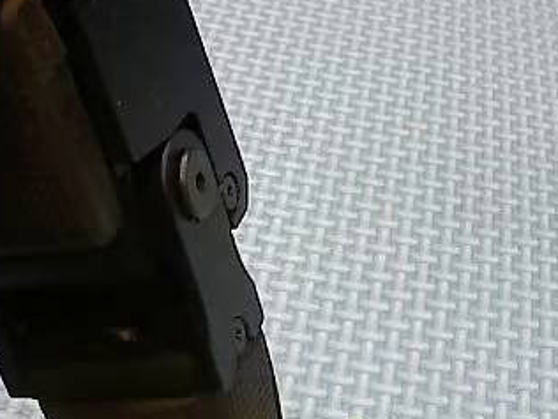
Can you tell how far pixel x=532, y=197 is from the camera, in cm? approx. 25.5 centimetres
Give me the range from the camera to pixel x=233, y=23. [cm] approx. 29.7 centimetres
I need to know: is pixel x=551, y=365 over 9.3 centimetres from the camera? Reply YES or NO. YES
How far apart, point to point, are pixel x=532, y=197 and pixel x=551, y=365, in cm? approx. 5.1 centimetres
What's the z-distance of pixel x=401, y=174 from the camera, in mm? approx. 256 millimetres
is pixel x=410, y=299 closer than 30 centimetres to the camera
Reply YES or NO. YES
